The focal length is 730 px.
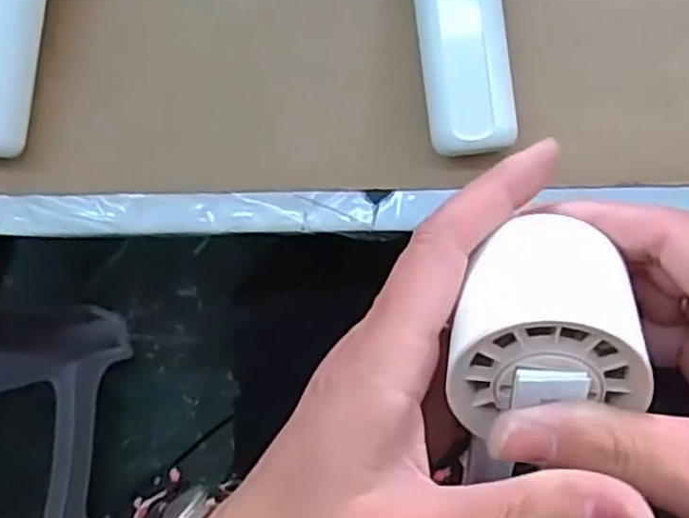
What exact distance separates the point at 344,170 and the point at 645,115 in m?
0.141

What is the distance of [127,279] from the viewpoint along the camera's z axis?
3.766ft

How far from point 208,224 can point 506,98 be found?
0.498 ft

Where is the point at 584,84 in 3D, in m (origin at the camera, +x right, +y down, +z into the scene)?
(0.111, -0.081, 0.324)

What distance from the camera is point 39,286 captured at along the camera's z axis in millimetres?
1171

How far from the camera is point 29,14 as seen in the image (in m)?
0.350

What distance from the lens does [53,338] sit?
1191 millimetres

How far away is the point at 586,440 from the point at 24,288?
44.15 inches

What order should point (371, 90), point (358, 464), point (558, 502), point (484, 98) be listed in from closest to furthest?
point (558, 502)
point (358, 464)
point (484, 98)
point (371, 90)

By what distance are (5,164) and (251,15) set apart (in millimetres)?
138

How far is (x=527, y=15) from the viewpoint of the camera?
1.085 feet

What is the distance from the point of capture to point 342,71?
34.6 cm

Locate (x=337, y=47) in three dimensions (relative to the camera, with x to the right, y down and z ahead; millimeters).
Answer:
(-3, -101, 346)

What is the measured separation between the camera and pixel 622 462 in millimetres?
188

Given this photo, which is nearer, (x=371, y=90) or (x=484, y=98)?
(x=484, y=98)

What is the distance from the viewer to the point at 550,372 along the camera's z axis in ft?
0.652

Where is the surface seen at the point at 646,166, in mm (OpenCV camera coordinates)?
(136, -42, 315)

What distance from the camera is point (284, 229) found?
0.351 m

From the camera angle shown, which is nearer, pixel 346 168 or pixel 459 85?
pixel 459 85

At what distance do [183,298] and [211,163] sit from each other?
815 millimetres

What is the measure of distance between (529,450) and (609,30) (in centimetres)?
21.6

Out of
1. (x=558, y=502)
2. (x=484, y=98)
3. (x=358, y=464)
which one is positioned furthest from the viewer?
(x=484, y=98)

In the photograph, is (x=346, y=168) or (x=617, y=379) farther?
(x=346, y=168)
